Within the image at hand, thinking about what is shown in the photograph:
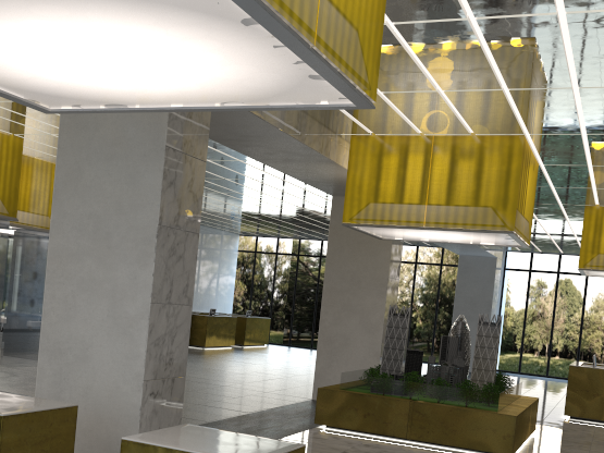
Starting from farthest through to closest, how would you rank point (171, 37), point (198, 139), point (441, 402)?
1. point (441, 402)
2. point (198, 139)
3. point (171, 37)

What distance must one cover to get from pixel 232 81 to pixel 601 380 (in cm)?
2304

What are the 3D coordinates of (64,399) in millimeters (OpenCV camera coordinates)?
(-3081, 2279, 11963)

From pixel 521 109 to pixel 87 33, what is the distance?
11.4 meters

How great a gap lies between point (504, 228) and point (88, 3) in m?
14.1

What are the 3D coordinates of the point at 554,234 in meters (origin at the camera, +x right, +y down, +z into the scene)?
(9.03, 0.42, 38.58)

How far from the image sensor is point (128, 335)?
11.8 metres

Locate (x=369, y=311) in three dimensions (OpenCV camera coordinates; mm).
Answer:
(1642, 2205, 25021)

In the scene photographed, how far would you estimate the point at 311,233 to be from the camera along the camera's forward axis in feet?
157

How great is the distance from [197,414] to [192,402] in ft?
6.63

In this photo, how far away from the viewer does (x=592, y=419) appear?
28050mm

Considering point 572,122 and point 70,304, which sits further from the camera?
point 572,122

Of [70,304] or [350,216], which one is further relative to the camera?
[350,216]

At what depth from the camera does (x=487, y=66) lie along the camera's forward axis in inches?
540

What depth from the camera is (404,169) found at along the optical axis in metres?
19.1

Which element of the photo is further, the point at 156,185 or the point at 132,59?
the point at 156,185

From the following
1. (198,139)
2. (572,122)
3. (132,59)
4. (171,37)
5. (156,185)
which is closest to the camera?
(171,37)

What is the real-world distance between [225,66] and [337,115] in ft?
35.8

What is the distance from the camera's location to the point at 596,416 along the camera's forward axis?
27.9 m

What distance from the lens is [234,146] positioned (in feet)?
59.5

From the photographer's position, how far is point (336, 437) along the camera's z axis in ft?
60.9

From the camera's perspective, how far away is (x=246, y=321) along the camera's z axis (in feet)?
153

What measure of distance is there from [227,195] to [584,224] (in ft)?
35.1
